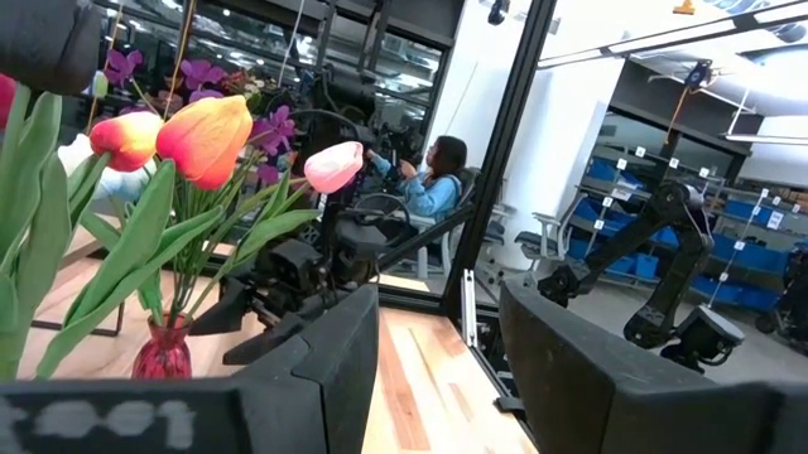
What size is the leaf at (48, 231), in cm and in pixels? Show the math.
True span ≈ 6.8 cm
Edge pixels: (29, 306), (64, 173)
Apparent span = √((64 − 29)² + (306 − 173)²) = 138 px
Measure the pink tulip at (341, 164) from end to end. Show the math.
True span ≈ 5.1 cm
Edge pixels: (308, 181), (362, 154)
Apparent span = √((362 − 308)² + (181 − 154)²) = 60 px
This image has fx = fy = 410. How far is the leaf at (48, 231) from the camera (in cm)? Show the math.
Depth = focal length × true span / apparent span = 410 × 6.8 / 138 = 20.2 cm
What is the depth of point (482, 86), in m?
4.511
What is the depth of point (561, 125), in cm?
434.4
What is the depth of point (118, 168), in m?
0.244
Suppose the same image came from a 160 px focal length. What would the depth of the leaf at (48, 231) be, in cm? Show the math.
Depth = focal length × true span / apparent span = 160 × 6.8 / 138 = 7.9 cm
